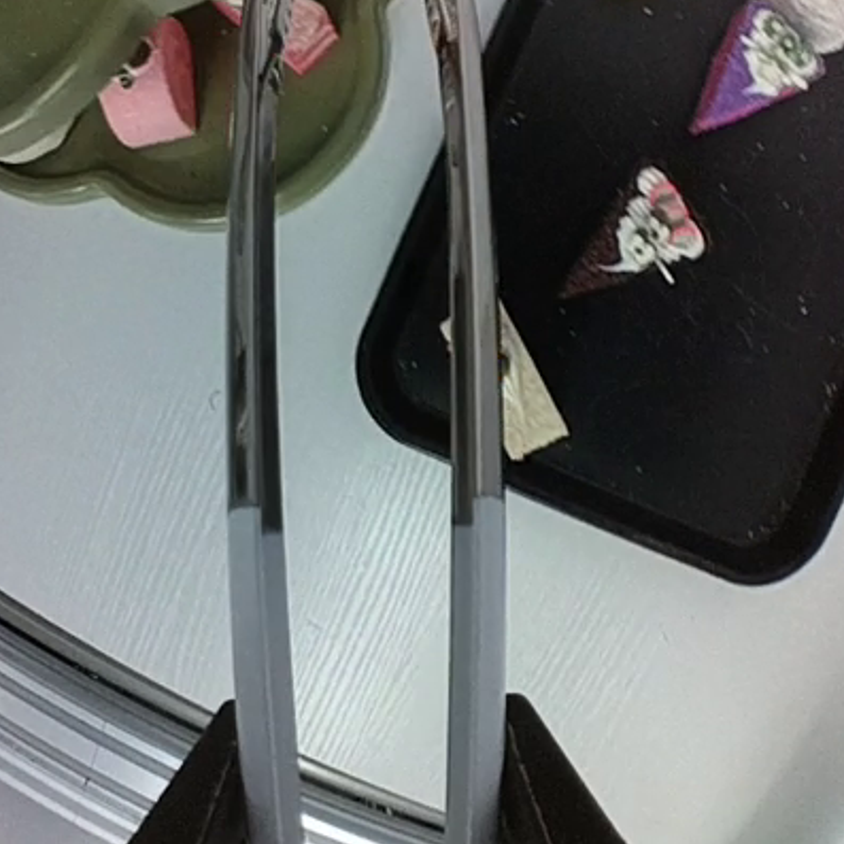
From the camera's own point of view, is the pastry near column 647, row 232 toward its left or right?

right

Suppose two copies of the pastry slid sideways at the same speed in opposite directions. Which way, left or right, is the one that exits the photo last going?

left

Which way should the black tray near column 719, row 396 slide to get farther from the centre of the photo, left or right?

right

